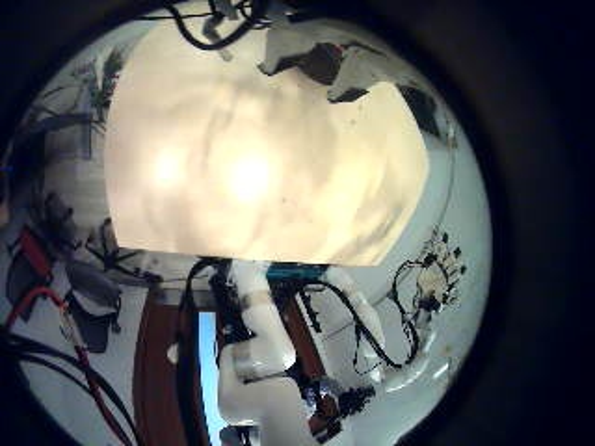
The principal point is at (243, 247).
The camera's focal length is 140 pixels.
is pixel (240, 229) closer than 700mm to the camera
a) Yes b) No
a

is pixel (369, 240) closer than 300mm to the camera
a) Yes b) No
b

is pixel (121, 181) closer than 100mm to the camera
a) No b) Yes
a

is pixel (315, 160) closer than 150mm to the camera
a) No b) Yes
a

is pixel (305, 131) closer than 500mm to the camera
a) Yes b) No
a

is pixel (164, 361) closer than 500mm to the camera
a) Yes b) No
b

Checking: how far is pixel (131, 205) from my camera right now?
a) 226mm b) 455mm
a

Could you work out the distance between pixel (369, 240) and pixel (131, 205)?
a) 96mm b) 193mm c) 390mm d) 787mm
d

